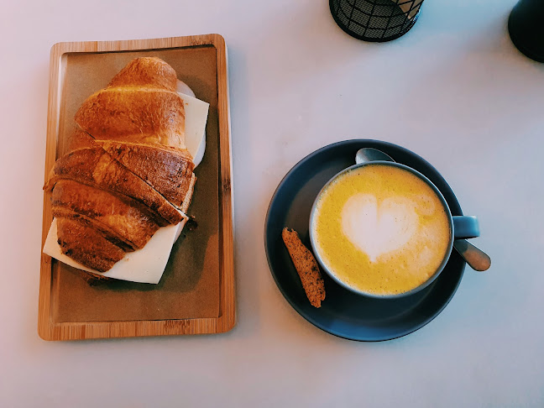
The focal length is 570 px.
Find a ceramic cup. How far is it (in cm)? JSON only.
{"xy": [454, 224], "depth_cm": 41.2}
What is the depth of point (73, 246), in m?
0.433
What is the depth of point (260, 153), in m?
0.493
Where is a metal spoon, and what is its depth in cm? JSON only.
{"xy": [459, 245], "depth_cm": 43.4}
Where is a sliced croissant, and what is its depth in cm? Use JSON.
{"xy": [122, 167], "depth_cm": 42.6}
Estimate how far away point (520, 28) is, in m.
0.491
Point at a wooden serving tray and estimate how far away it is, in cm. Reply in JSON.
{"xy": [211, 206], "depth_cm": 47.7}
